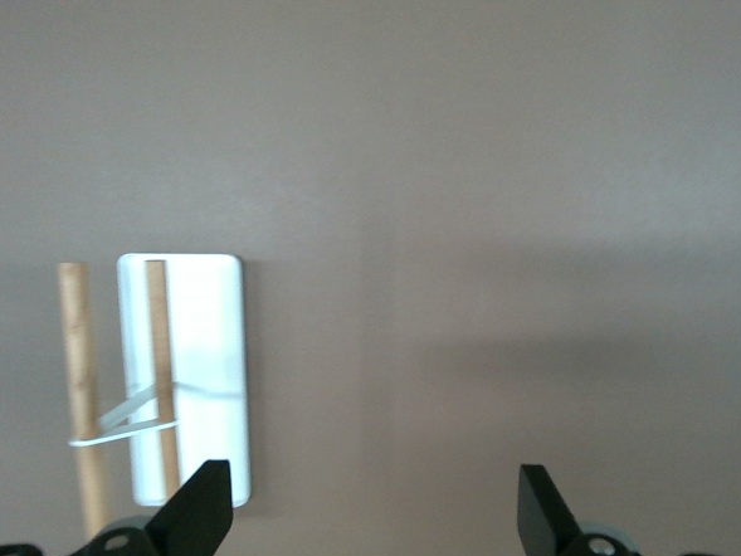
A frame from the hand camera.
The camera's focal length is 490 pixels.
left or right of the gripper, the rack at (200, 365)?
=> Measured against the claw, the rack at (200, 365) lies left.
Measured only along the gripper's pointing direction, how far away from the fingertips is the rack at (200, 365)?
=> Moving straight along its axis, the tool tip reaches the level of the rack at (200, 365) after 28.3 cm.
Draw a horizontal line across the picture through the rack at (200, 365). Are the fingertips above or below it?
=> In the picture, the fingertips are below the rack at (200, 365).
